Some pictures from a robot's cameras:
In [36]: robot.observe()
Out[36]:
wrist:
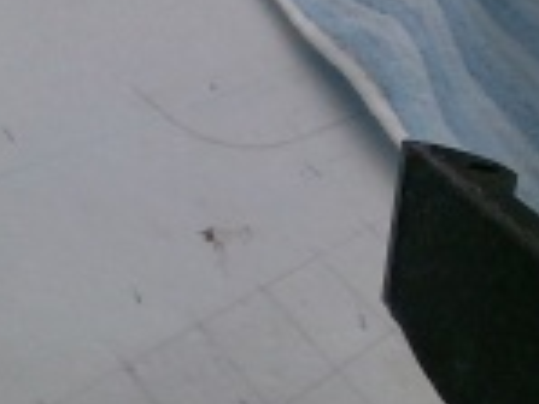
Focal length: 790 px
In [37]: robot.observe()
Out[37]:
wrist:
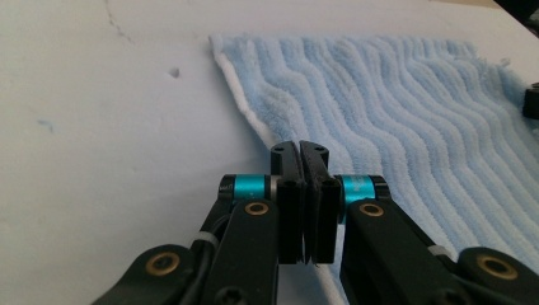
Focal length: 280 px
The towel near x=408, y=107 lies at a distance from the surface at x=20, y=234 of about 20.9cm.
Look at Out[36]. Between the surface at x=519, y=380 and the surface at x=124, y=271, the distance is 10.6cm.
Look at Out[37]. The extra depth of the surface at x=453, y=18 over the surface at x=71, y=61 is 19.9cm.
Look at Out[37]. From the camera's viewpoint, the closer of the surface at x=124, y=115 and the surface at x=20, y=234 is the surface at x=20, y=234.
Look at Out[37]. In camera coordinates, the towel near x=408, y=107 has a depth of 18.8cm.
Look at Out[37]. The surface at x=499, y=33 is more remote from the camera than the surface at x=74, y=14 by 20.6cm.
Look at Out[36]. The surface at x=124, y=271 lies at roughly 17.5cm from the camera.
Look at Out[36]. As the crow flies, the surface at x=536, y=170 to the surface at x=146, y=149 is 11.4cm.
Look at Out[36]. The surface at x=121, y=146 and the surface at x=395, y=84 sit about 9.7cm from each other.
